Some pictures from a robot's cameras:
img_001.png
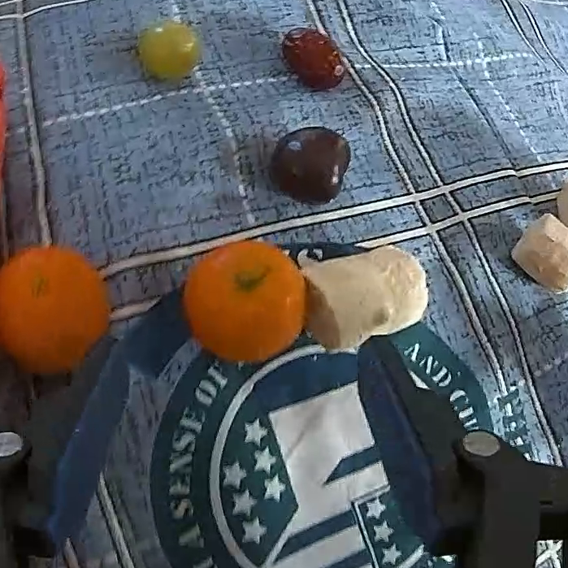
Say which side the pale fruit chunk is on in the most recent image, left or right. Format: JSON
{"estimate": "right"}

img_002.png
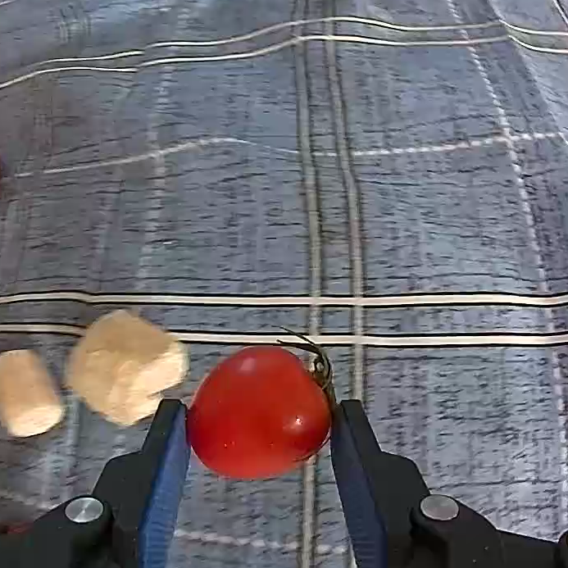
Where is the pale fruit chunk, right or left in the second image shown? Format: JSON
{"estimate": "left"}

